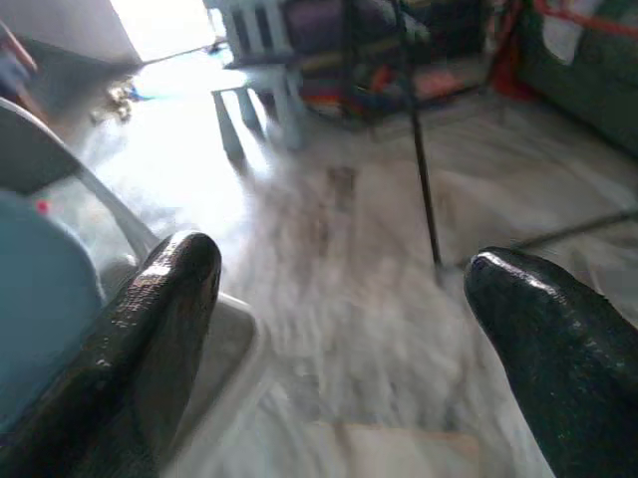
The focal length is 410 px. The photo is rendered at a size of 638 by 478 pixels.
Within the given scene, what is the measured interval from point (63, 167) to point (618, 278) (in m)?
1.10

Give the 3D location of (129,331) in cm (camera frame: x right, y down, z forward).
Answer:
(-2.9, 1.3, 6.1)

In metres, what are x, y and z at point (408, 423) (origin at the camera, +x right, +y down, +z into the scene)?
(0.166, 0.357, 0.792)

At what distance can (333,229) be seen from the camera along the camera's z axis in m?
1.19

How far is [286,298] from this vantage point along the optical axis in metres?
1.04

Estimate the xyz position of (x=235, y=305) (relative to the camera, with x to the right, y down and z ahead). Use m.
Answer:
(-0.118, 0.087, 0.552)

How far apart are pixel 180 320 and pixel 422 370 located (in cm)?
85.6

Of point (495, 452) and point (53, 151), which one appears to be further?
point (495, 452)

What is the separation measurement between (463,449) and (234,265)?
72.2 centimetres

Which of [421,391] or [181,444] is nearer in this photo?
[181,444]

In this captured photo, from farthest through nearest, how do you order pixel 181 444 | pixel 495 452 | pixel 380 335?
pixel 380 335
pixel 495 452
pixel 181 444

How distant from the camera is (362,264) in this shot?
1.07 metres

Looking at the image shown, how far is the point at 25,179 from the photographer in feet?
1.68

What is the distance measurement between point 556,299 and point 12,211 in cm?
55.2

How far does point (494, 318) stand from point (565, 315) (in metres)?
0.02

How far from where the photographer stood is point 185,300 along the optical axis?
0.248 feet

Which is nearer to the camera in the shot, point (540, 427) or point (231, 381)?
point (540, 427)

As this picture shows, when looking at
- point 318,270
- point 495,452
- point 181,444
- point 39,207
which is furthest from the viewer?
point 318,270

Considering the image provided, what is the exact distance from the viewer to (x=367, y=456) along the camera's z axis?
30.17 inches

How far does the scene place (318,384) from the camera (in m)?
0.87

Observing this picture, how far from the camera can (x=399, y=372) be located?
85.9 cm

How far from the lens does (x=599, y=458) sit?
6.1cm

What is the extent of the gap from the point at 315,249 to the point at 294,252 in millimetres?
60
